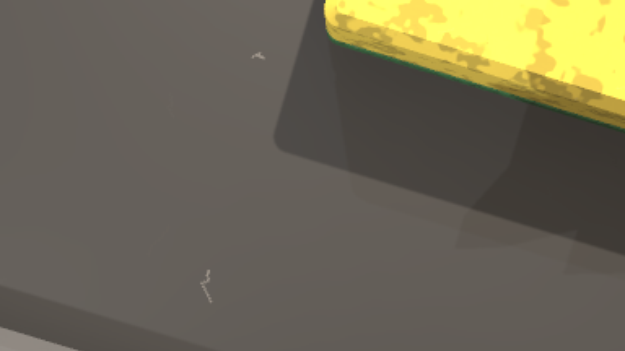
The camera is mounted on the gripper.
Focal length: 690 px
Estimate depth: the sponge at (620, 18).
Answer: Estimated at 0.108 m.
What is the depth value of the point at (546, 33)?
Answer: 0.109 m or so.
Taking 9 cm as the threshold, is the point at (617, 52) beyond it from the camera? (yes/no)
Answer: yes
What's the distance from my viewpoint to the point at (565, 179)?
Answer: 0.136 m, roughly.
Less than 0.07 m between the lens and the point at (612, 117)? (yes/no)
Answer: no
